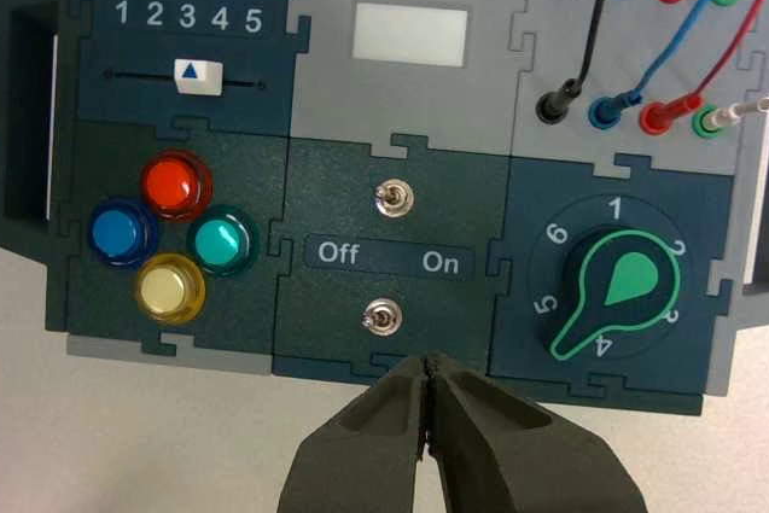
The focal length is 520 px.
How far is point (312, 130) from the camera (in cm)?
23.2
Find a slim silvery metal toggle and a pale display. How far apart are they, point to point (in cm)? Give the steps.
Slim silvery metal toggle: pixel (394, 197), depth ≈ 23.2 cm
Pale display: pixel (409, 35), depth ≈ 22.7 cm
Difference in the image plane ≈ 7.2 cm
Depth difference = 23.2 - 22.7 = 0.5 cm
Straight-line distance = sqrt(difference in the image plane^2 + depth difference^2) = sqrt(7.2^2 + 0.5^2) = 7.2 cm
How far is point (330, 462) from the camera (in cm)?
7.7
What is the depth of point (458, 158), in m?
0.230
